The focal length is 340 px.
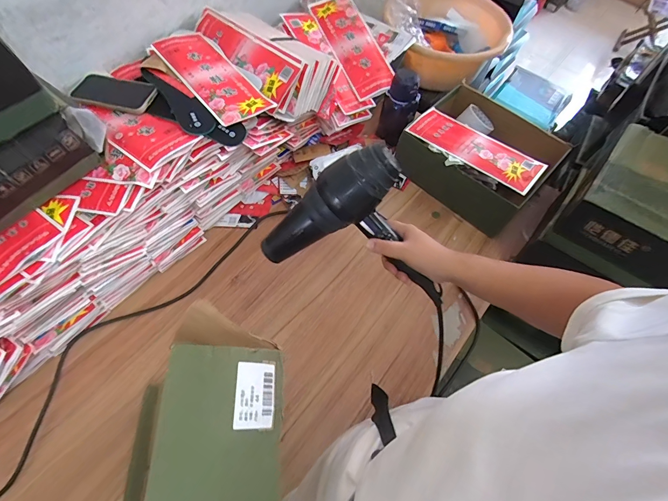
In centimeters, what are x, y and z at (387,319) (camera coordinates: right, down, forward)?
(11.3, 14.7, 73.5)

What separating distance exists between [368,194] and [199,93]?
445mm

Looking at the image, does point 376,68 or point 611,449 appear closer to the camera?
point 611,449

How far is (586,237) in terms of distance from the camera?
61.2cm

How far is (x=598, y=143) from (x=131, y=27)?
1290 millimetres

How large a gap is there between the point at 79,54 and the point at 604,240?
1026mm

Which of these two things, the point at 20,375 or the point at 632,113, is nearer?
the point at 20,375

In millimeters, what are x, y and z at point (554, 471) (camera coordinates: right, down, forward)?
(127, 127, 198)

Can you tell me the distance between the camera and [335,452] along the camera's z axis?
458 millimetres

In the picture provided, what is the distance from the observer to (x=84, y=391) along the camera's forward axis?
0.641 m

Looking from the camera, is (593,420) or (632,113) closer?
(593,420)

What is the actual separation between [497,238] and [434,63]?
0.605m

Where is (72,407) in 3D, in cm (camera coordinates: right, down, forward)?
(-47.7, 28.7, 62.8)

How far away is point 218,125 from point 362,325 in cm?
49.1

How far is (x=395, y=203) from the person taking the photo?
0.892m

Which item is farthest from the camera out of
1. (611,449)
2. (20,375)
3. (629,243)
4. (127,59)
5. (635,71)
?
(635,71)

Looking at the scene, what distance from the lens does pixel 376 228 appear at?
1.638ft

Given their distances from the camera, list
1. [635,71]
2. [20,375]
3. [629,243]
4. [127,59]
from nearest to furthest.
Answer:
[629,243] → [20,375] → [127,59] → [635,71]

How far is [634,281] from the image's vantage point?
1.994ft

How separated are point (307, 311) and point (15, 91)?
56.7 cm

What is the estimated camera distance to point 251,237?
82.0 centimetres

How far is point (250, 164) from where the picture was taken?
797mm

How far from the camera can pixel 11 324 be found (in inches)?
21.98
